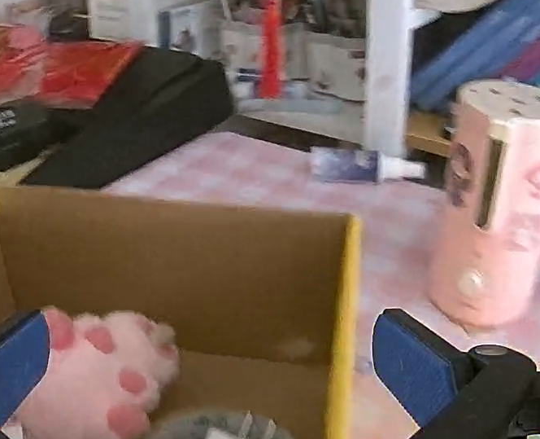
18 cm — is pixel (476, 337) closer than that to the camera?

nope

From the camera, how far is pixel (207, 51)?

~92.3 cm

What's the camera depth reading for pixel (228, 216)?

~34.9 cm

